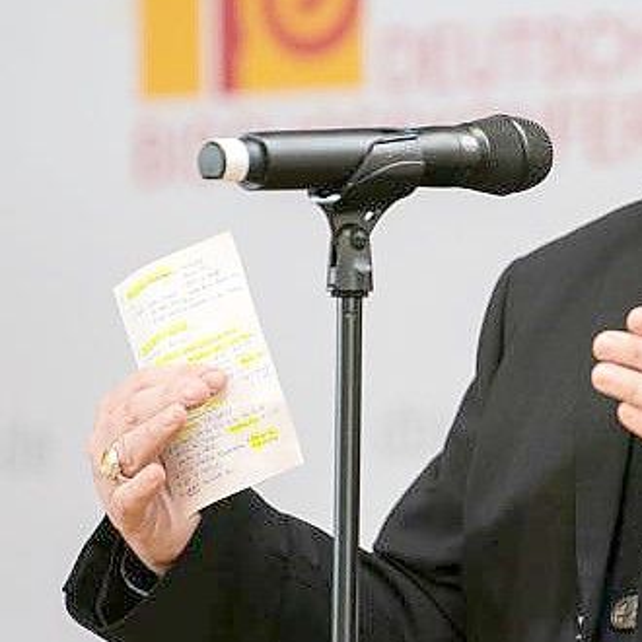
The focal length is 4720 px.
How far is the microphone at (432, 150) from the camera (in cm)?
496.1
